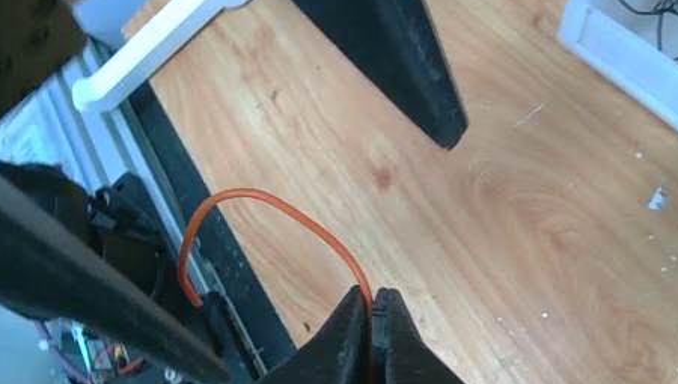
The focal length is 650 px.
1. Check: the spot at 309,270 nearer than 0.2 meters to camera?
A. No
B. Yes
A
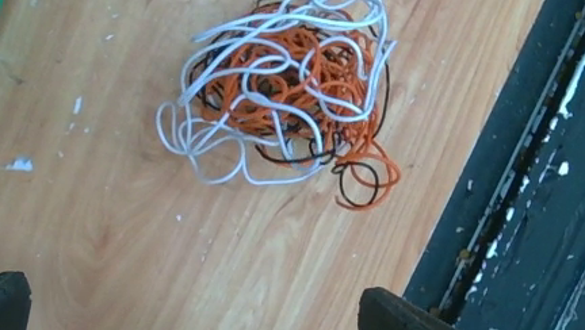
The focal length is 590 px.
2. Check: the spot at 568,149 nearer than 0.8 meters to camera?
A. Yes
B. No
A
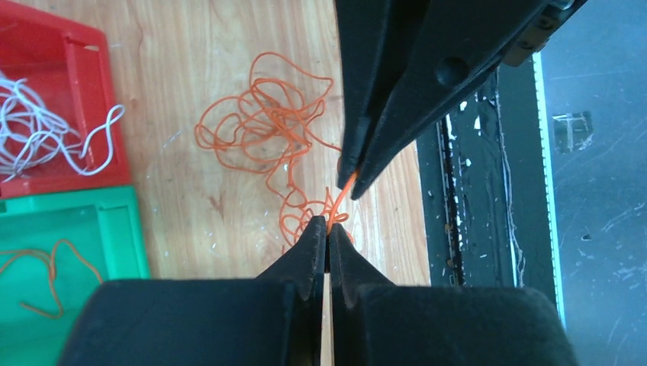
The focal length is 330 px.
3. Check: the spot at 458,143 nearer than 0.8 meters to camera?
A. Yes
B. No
A
